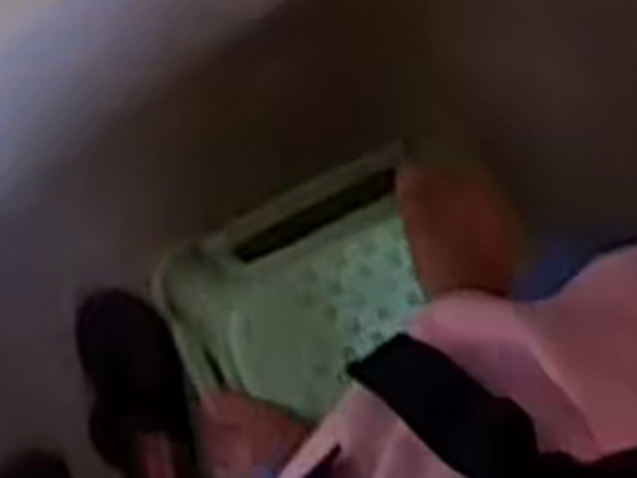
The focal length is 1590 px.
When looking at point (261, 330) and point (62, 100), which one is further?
point (62, 100)

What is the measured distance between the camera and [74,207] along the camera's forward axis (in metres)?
1.868

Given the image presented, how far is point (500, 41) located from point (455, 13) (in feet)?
0.224

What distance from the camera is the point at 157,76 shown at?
1801mm

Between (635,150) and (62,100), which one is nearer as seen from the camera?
(635,150)

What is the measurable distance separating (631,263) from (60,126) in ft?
3.775

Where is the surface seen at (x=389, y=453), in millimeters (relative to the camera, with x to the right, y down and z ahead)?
(28, 84, 632)

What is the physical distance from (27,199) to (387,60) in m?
0.436

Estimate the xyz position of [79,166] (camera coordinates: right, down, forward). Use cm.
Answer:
(-26.8, -8.3, 185.0)

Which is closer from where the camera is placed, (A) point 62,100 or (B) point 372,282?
(B) point 372,282

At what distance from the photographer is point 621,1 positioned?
1546mm

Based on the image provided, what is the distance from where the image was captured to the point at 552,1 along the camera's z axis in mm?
1627

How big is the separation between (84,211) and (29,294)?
122mm

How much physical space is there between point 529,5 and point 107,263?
1.962ft

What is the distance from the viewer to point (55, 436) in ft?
6.491

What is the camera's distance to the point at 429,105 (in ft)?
5.961

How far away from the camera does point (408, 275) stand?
1.486m

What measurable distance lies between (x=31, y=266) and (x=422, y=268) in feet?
1.881

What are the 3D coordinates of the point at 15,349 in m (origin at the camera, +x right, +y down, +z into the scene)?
(-0.352, 0.128, 1.937)

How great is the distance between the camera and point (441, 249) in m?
1.516

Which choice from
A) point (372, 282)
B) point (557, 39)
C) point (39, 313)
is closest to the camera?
point (372, 282)

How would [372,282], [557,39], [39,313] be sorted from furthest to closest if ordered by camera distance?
[39,313], [557,39], [372,282]

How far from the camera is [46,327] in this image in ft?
6.320
